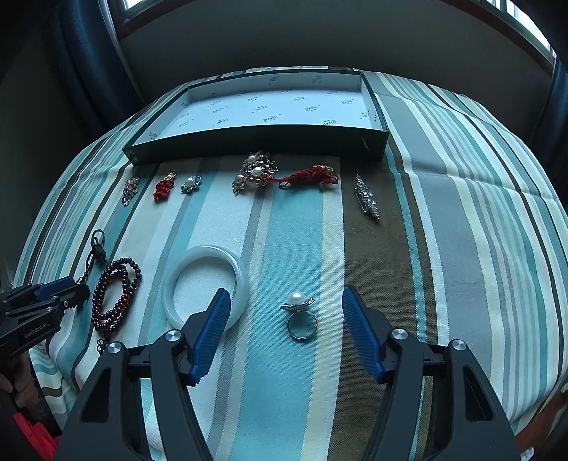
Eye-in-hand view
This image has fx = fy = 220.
Query: Find the distance between the surface at [400, 234] and the camera. I need it in cm.
Result: About 15.1 centimetres.
Query: Find the distance between the surface at [418, 305] and the camera. I need it in cm.
Result: About 12.2 centimetres.
Query: Find the distance between the surface at [386, 364] and the camera. I need it in cm.
Result: About 6.1 centimetres.
Query: Find the distance between the surface at [360, 169] and the camera. I need it in cm.
Result: About 18.9 centimetres.
Query: Find the distance between the surface at [152, 314] and the camera. I need it in cm.
Result: About 13.9 centimetres.
Query: Find the distance between the surface at [365, 297] and the camera. I need it in cm.
Result: About 13.1 centimetres.
Query: Need depth of the surface at [206, 71] from the camera. I need it in cm.
Result: About 64.2 centimetres.
Query: Straight-line distance, the surface at [400, 234] to the surface at [360, 169] in cm?
Result: About 7.4 centimetres.
